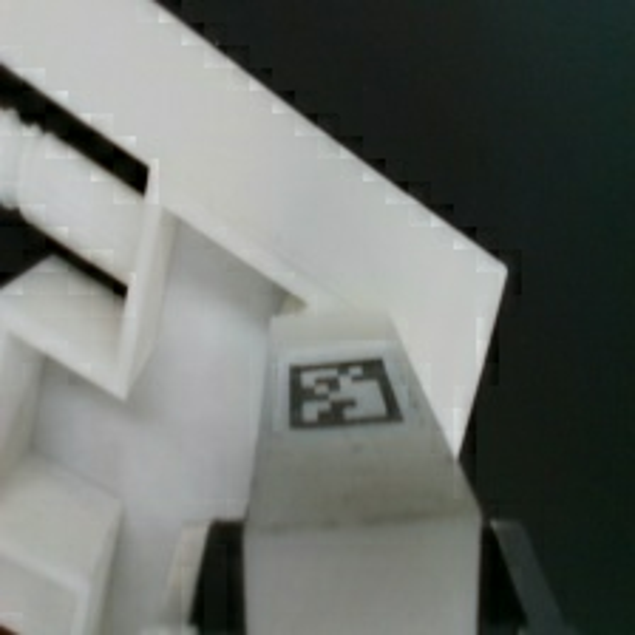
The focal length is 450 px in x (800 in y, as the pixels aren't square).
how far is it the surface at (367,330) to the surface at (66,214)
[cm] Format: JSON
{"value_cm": 8.6}
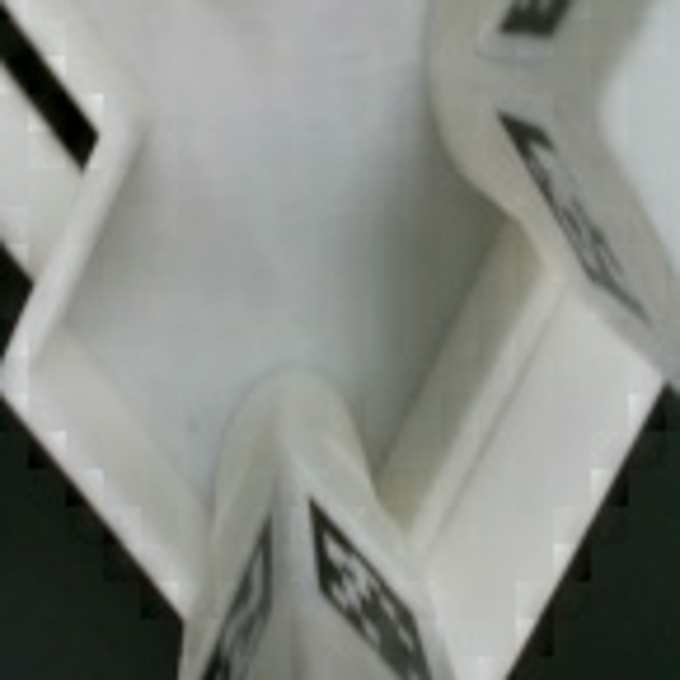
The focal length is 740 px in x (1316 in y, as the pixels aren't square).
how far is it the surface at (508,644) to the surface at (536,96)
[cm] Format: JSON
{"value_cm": 7.3}
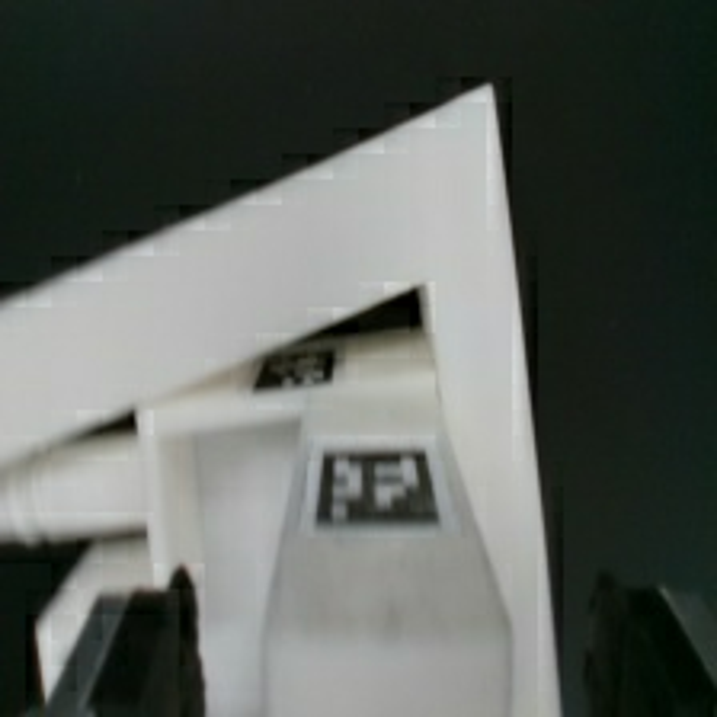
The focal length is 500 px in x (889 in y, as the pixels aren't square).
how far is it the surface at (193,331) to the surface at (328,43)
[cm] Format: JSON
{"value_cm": 5.7}
